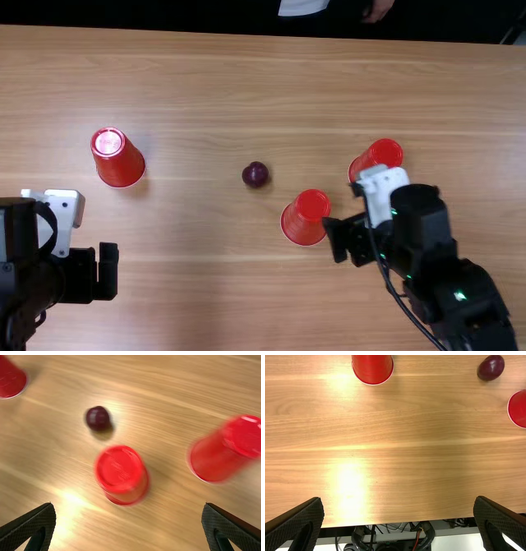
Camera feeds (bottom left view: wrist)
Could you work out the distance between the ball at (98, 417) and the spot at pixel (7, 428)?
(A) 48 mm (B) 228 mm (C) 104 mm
B
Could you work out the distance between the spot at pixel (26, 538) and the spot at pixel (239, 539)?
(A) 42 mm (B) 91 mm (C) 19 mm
B
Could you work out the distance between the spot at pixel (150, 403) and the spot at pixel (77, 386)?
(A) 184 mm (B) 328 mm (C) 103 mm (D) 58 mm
A
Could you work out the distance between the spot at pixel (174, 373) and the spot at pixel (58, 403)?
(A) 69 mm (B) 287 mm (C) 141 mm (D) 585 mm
B
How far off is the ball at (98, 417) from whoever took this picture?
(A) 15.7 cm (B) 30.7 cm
B
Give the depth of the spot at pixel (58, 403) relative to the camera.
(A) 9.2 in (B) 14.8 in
B
